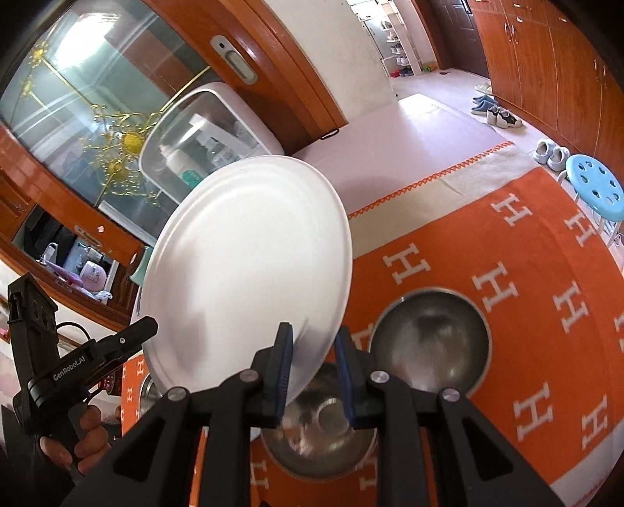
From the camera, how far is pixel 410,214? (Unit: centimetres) approximately 30.9 cm
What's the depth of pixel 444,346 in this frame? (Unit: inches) approximately 7.3 in
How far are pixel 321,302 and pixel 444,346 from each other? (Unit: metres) approximately 0.141 m
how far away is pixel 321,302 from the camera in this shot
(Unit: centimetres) approximately 12.5 cm
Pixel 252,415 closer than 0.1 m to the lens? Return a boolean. true
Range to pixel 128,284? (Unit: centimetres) approximately 131.1 cm
